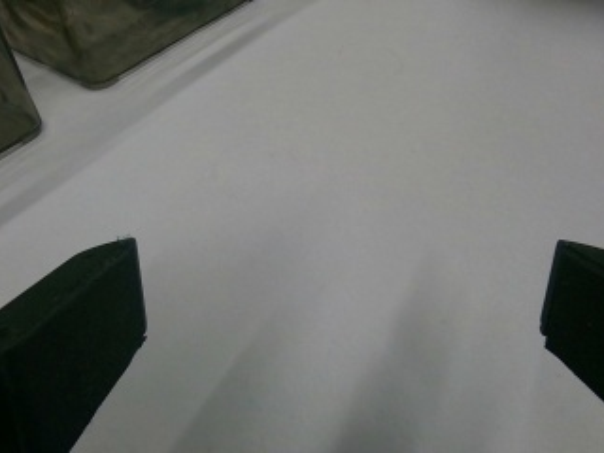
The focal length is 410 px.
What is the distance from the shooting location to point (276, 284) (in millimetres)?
152

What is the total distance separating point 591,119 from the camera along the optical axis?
9.44 inches

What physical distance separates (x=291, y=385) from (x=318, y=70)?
0.18 metres

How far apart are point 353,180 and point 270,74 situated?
3.52 inches

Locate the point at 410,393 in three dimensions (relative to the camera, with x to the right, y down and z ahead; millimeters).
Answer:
(35, 54, 133)

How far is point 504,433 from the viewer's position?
12.8 centimetres

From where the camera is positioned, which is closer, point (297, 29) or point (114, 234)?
point (114, 234)

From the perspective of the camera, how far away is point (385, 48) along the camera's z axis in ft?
0.87

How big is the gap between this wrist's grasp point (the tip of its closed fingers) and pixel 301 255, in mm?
49

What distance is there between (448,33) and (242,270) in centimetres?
23.8

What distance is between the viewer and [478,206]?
0.614 ft

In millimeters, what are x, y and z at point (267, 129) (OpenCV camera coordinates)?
(-17, -48, 204)

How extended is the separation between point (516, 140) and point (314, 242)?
0.14 meters

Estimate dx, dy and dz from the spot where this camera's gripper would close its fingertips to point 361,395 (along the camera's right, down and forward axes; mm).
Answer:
(8, 47, 17)

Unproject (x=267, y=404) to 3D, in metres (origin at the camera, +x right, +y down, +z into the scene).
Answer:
(-0.011, 0.055, 0.126)

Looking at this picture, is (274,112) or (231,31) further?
(231,31)

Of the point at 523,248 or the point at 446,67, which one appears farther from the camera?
the point at 446,67

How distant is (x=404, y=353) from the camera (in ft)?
0.46

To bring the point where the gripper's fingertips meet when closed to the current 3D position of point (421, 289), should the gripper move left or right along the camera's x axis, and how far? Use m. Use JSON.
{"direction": "right", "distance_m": 0.035}

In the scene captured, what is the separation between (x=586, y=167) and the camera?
213 mm

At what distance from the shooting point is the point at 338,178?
0.618ft

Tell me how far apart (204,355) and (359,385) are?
5.1cm

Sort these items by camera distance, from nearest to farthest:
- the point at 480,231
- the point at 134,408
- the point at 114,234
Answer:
1. the point at 134,408
2. the point at 114,234
3. the point at 480,231

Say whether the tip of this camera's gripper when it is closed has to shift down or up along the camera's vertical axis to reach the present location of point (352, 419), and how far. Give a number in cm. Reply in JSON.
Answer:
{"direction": "down", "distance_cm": 5.2}

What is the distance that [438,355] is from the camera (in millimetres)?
141

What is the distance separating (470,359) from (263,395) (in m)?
0.07

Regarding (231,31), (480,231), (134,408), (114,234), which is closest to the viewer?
(134,408)
